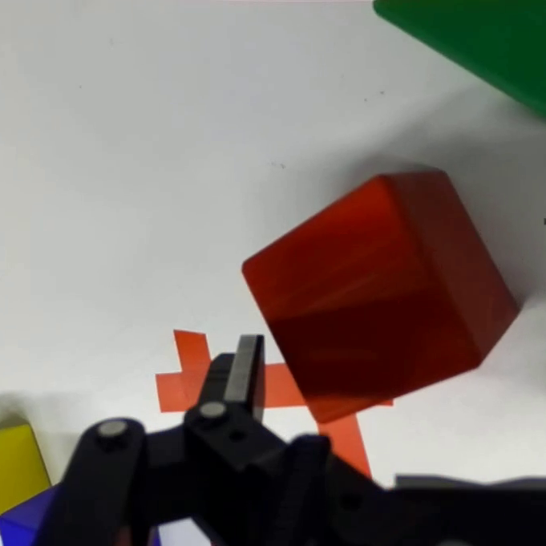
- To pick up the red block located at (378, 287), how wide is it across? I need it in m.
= 0.065
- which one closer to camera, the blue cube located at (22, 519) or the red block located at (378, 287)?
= red block
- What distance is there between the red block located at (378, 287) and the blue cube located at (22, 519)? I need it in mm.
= 216
